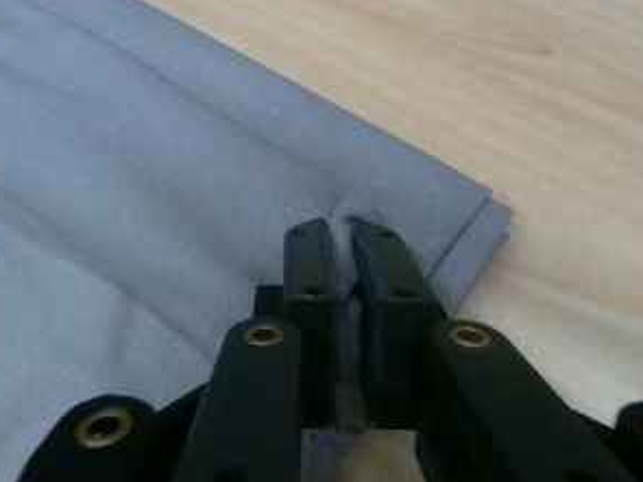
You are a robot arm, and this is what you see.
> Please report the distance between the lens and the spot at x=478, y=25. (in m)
0.166 m
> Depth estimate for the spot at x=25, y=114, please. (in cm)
13.3 cm
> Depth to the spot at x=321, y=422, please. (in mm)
81 mm
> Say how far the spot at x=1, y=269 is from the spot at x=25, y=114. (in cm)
5.2 cm
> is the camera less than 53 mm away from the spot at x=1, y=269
no
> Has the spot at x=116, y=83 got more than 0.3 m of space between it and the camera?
no
